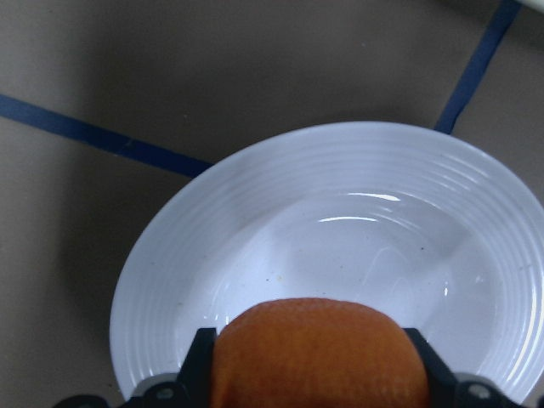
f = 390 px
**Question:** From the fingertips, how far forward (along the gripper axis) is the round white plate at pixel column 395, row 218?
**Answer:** About 0.033 m, forward only.

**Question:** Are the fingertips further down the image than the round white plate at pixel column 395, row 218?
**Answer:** Yes.

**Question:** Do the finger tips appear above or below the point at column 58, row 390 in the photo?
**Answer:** In the photo, the finger tips are above the point at column 58, row 390.

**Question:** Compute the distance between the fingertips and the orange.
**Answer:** It measures 0.029 m.

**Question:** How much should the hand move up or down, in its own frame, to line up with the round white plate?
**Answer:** Offset is 0.048 m up.

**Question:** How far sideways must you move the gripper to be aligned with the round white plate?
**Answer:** Just about 0.045 m right.

